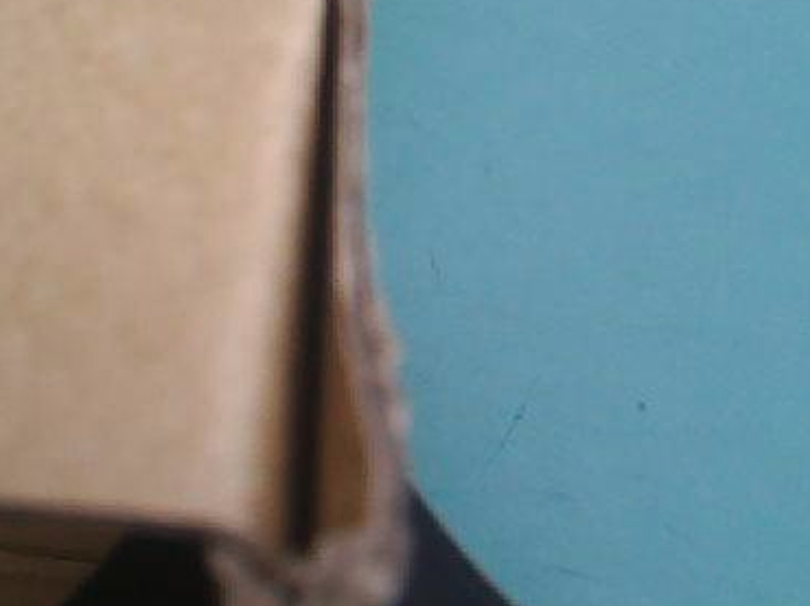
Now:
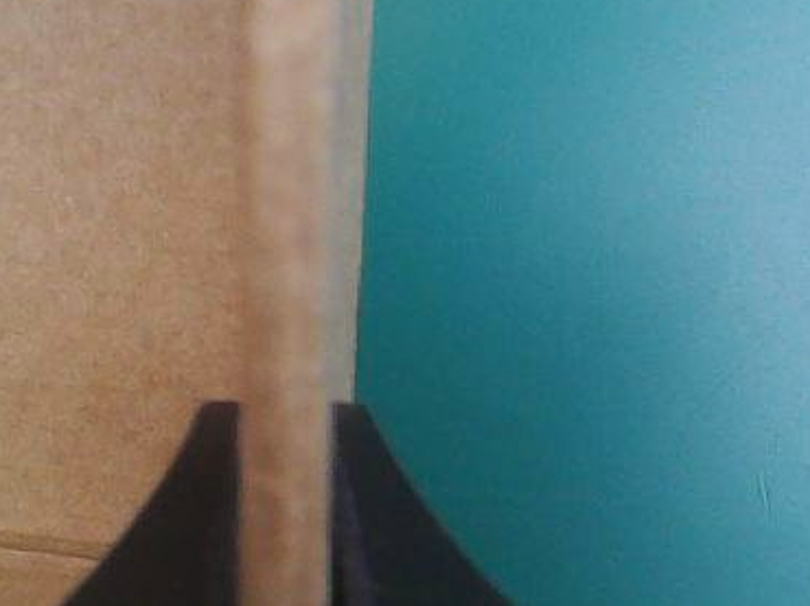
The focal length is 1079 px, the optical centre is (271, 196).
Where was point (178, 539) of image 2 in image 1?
on the gripper
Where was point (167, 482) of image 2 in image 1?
on the gripper
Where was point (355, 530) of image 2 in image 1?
on the gripper
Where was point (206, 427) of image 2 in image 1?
on the gripper
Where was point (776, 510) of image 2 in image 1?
[449, 280]
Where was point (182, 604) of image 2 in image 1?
on the gripper
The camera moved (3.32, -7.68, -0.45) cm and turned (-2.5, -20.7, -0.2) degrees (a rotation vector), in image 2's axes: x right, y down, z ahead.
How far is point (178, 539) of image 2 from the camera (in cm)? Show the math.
Same point in image 1: it moves with the camera, so can't triangulate
Estimated depth ≈ 8.9 cm
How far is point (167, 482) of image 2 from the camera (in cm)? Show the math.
Same point in image 1: it moves with the camera, so can't triangulate
Estimated depth ≈ 9.8 cm
